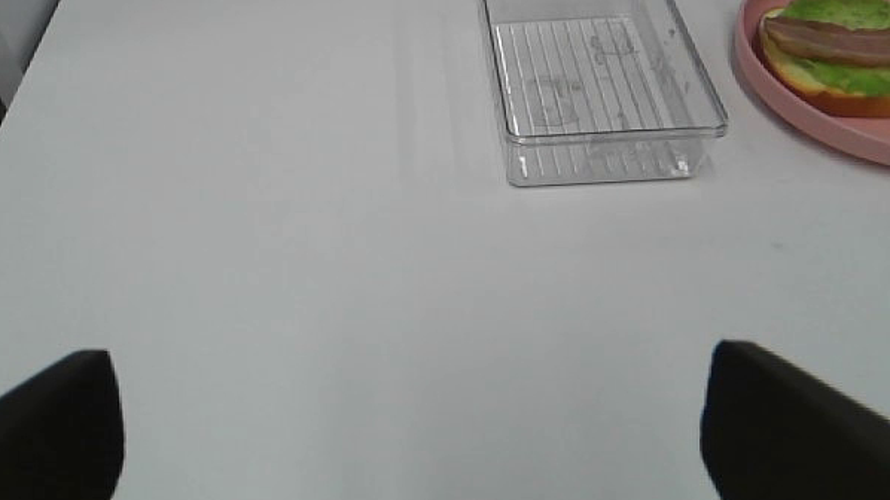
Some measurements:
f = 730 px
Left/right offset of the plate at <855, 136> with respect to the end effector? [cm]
My estimate is 27.9cm to the right.
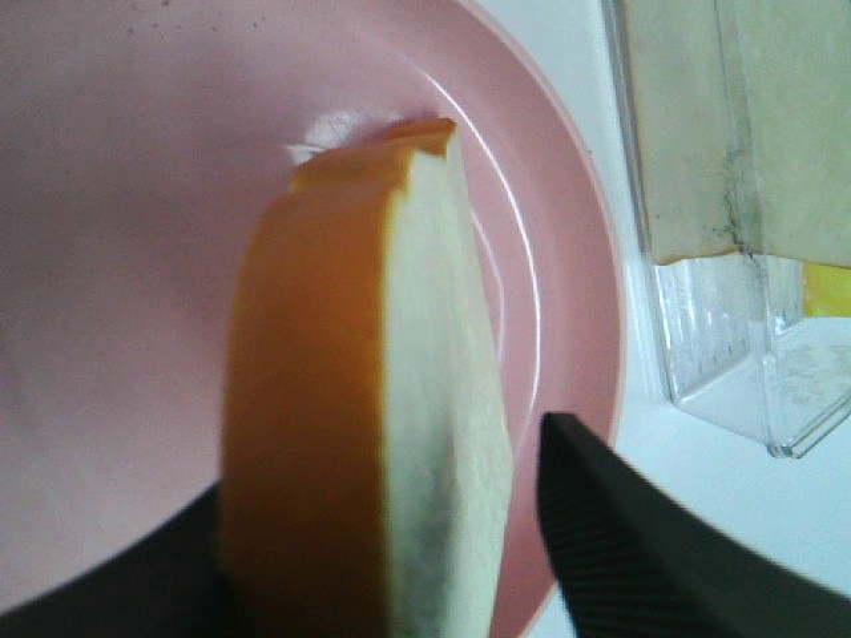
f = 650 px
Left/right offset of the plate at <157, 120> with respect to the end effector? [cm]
My estimate is 5.9cm to the left.
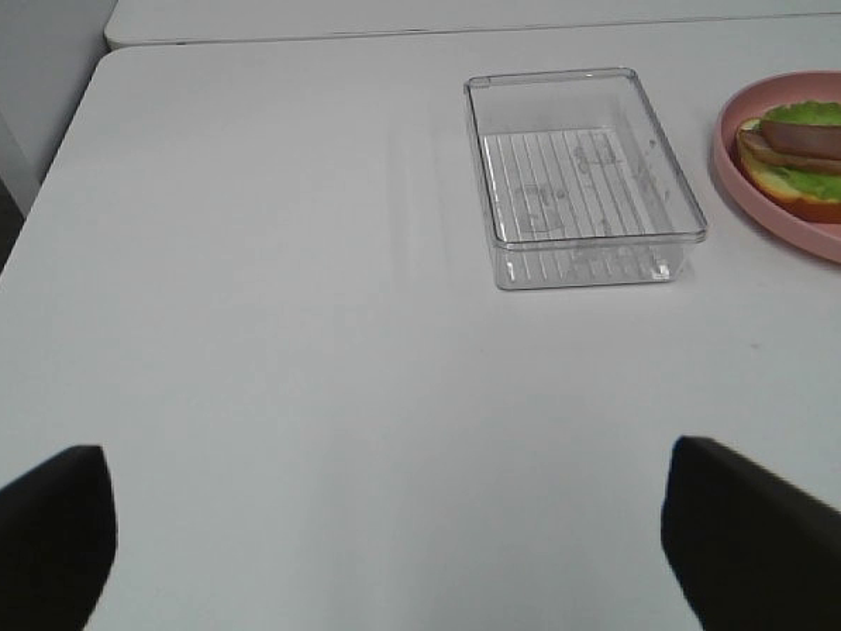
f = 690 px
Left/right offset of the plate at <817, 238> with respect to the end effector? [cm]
My estimate is 28.6cm to the right.
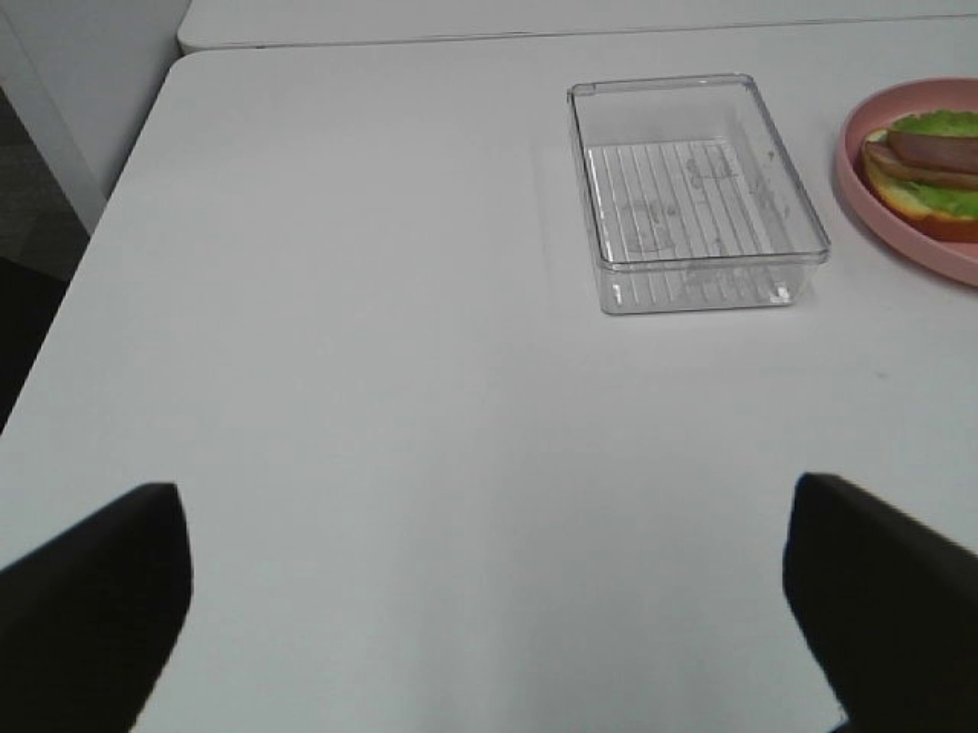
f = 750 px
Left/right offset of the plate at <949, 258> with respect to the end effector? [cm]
My estimate is 28.5cm to the right.
